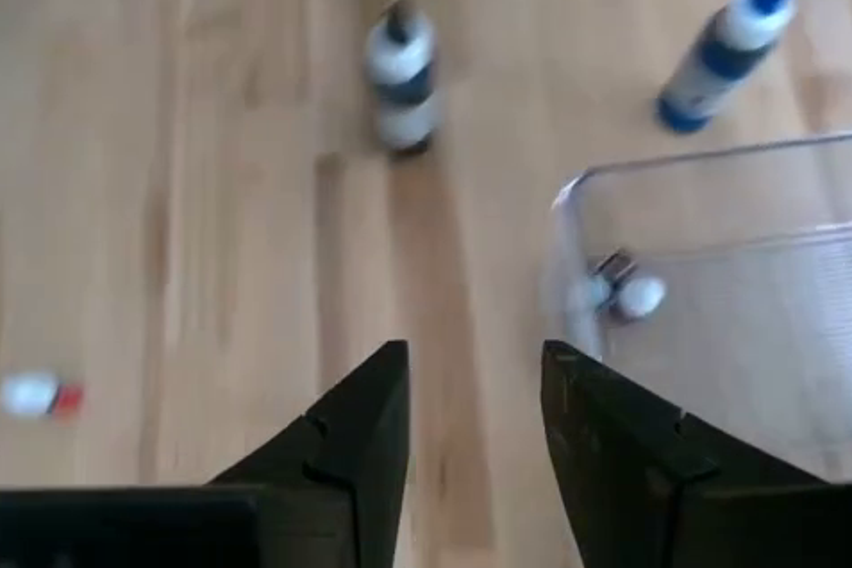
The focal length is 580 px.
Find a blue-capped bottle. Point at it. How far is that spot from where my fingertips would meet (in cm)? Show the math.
Where the fingertips would meet: at (479, 364), depth ≈ 10.9 cm
Blue-capped bottle: at (743, 31), depth ≈ 27.9 cm
Ahead = object depth - fingertip depth = 27.9 - 10.9 = 17.0 cm
Right of the fingertips ≈ 14.5 cm
Down from the fingertips ≈ -13.2 cm
Total distance = sqrt(ahead^2 + right^2 + down^2) = sqrt(17.0^2 + 14.5^2 + (-13.2)^2) = 26.0 cm
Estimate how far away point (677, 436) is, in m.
0.068
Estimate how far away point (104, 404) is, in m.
0.318
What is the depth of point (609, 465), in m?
0.074
